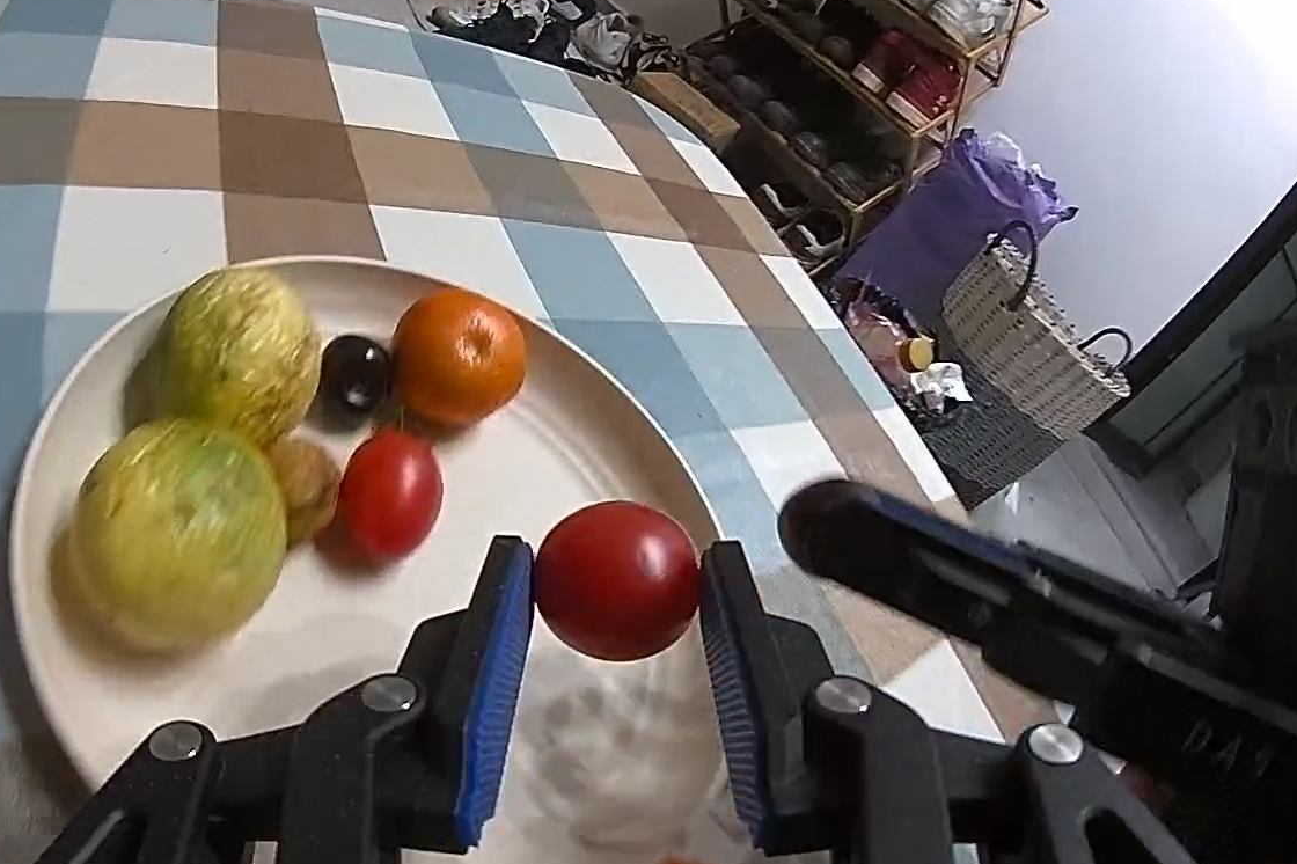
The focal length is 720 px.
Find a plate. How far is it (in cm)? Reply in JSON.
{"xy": [57, 667], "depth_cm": 11.9}
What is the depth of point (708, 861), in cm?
18.8
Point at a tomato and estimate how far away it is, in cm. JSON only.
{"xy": [618, 595], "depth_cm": 13.1}
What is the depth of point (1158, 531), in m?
2.217
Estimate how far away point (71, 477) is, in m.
0.152
